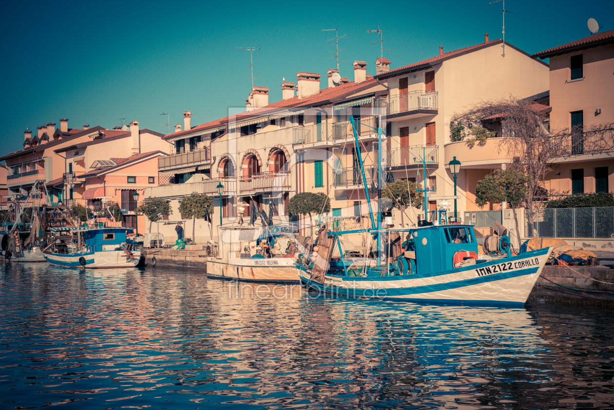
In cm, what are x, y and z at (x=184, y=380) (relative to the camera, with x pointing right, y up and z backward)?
(-248, -354, -1163)

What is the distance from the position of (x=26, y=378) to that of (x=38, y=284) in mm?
21594

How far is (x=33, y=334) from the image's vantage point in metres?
16.7

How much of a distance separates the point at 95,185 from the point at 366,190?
50.6m

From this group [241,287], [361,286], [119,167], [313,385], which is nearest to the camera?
[313,385]

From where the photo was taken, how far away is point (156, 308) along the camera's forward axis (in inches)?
862

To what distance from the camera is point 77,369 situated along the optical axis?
496 inches

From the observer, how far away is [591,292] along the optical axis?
763 inches

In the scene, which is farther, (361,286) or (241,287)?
(241,287)

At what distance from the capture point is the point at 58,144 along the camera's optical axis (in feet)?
258

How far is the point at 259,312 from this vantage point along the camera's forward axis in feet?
66.7

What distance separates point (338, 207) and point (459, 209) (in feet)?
30.5

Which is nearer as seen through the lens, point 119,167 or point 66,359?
point 66,359

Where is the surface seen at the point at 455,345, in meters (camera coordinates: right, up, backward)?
(3.68, -3.49, -14.24)

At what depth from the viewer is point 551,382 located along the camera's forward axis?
1107cm

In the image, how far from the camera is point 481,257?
72.0 feet

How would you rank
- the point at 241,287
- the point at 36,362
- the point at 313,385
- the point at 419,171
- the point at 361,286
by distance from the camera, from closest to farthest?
the point at 313,385
the point at 36,362
the point at 361,286
the point at 241,287
the point at 419,171

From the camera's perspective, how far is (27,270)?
43125mm

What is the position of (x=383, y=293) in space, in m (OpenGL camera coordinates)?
(2.96, -3.44, -22.28)

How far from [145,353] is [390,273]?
11.9m

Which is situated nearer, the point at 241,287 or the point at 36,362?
the point at 36,362

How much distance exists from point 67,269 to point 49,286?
13733 mm

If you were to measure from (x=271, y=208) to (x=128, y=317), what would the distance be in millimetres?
17946
